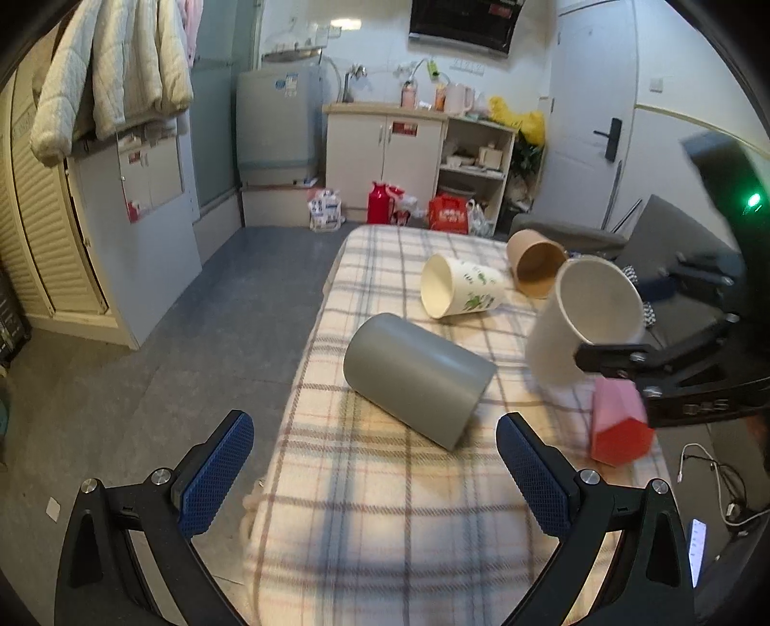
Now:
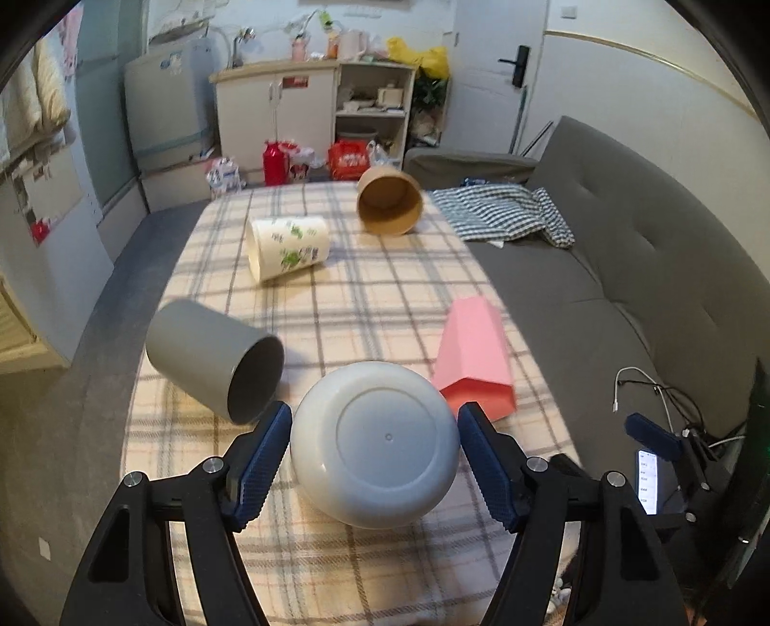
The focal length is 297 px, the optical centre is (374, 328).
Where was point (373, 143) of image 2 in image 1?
[473, 202]
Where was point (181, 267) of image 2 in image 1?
[342, 284]
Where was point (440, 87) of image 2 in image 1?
[536, 153]
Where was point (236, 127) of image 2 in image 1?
[343, 162]
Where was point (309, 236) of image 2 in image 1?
[490, 284]
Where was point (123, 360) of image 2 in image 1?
[200, 361]
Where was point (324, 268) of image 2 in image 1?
[490, 316]
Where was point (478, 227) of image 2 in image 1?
hidden
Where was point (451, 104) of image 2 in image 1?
[545, 172]
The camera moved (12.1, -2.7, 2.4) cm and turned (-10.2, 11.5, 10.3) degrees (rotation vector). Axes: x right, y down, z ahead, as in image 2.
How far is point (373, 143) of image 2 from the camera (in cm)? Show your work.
Match in image 1: (473, 202)
Lens distortion: too large to triangulate
Estimated depth: about 156.8 cm
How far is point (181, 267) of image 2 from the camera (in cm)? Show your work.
Match in image 1: (342, 284)
Lens distortion: too large to triangulate
Estimated depth: about 31.9 cm
